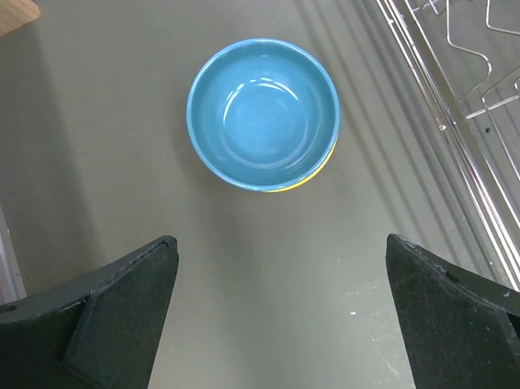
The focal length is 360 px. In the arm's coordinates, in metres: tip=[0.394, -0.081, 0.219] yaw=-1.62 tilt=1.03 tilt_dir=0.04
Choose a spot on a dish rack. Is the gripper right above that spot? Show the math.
Dish rack: pixel (481, 41)
Going straight down, the gripper lands at: (312, 248)
Error right in the image ≈ 0.162 m
Error up in the image ≈ 0.192 m
Image right, in the arm's axes = (cos(yaw), sin(yaw)) = (cos(-1.62), sin(-1.62)) = (-0.049, -0.999)
Image up, in the arm's axes = (-sin(yaw), cos(yaw)) = (0.999, -0.049)
Move = error right × image right + error up × image up = 0.162 × (-0.049, -0.999) + 0.192 × (0.999, -0.049) = (0.184, -0.171) m
Target = tip + move = (0.394, -0.081) + (0.184, -0.171) = (0.578, -0.252) m
Distance to move = √(0.184² + (-0.171)²) = 0.251 m
Lined up (within 0.02 m)? 0.251 ≥ 0.02, so no
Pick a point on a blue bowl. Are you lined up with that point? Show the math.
Blue bowl: pixel (264, 107)
Going straight down, the gripper lands at: (312, 248)
Error right in the image ≈ -0.037 m
Error up in the image ≈ 0.121 m
Image right, in the arm's axes = (cos(yaw), sin(yaw)) = (cos(-1.62), sin(-1.62)) = (-0.049, -0.999)
Image up, in the arm's axes = (-sin(yaw), cos(yaw)) = (0.999, -0.049)
Move = error right × image right + error up × image up = -0.037 × (-0.049, -0.999) + 0.121 × (0.999, -0.049) = (0.123, 0.031) m
Target = tip + move = (0.394, -0.081) + (0.123, 0.031) = (0.517, -0.050) m
Distance to move = √(0.123² + 0.031²) = 0.127 m
Lined up (within 0.02 m)? 0.127 ≥ 0.02, so no
